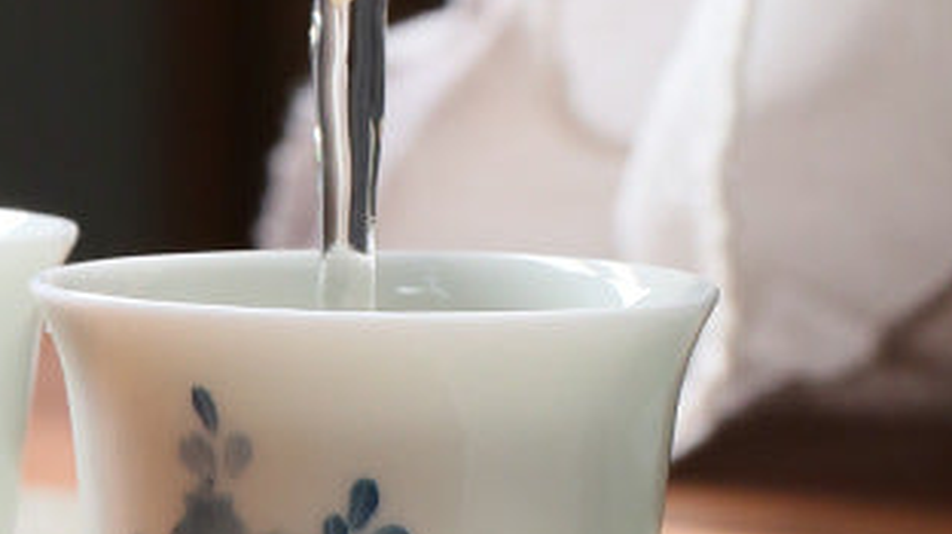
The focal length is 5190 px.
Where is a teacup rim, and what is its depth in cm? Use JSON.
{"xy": [407, 260], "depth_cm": 50.5}
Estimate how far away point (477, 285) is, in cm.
50.6
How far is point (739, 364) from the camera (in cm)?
73.9
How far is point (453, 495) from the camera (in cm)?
46.6
